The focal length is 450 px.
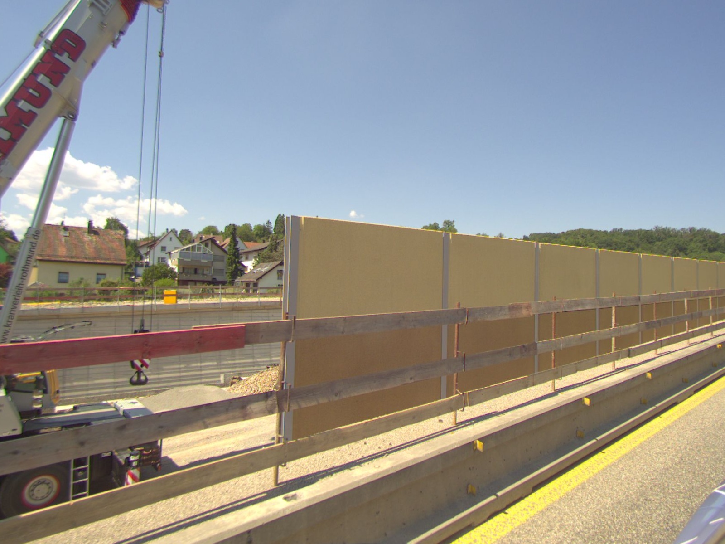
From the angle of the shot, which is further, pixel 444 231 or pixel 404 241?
pixel 444 231

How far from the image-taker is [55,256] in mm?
52629

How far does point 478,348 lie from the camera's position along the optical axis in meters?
13.6

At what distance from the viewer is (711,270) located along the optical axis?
29921 mm

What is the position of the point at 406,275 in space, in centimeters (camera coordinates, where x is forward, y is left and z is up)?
(1177, -116, -8)

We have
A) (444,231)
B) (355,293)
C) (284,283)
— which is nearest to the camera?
(284,283)

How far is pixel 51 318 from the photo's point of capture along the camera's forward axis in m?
24.7

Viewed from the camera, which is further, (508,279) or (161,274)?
(161,274)

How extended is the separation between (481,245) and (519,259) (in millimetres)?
2113

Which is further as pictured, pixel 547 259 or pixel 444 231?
pixel 547 259

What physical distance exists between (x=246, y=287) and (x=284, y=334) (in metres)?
22.8

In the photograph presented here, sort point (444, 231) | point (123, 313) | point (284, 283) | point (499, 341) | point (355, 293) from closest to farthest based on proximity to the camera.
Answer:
point (284, 283), point (355, 293), point (444, 231), point (499, 341), point (123, 313)

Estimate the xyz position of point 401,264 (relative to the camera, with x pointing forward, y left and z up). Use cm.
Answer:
(1166, -103, 19)

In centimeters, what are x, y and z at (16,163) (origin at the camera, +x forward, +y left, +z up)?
(1095, 838, 252)

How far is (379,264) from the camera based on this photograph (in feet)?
36.7

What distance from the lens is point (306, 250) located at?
386 inches

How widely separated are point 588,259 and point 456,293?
860 centimetres

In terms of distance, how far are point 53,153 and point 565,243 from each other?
1679cm

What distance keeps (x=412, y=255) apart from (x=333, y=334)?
3.14 metres

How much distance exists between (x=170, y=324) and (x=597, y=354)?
24.0m

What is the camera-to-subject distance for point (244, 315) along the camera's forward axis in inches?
1247

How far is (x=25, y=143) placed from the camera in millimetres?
11029

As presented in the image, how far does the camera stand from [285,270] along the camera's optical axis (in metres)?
9.63
